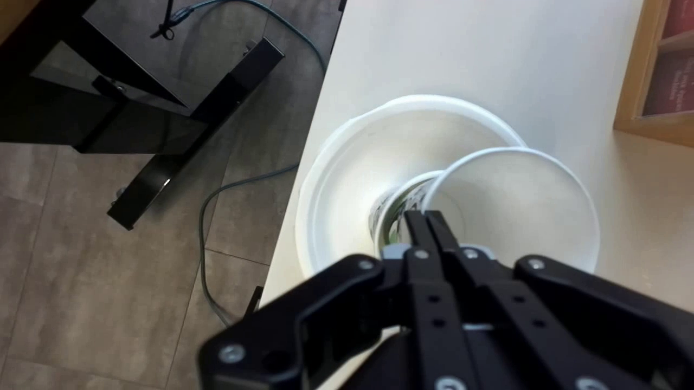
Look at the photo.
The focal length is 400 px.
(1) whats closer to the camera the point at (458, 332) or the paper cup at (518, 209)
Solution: the point at (458, 332)
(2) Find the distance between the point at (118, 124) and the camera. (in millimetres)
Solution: ~565 mm
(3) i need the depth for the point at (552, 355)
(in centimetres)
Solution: ~7.6 cm
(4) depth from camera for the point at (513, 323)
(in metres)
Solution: ~0.089 m
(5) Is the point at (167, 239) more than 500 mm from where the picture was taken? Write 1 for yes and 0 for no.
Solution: 1
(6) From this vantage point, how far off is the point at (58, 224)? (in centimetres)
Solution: ~114.6 cm
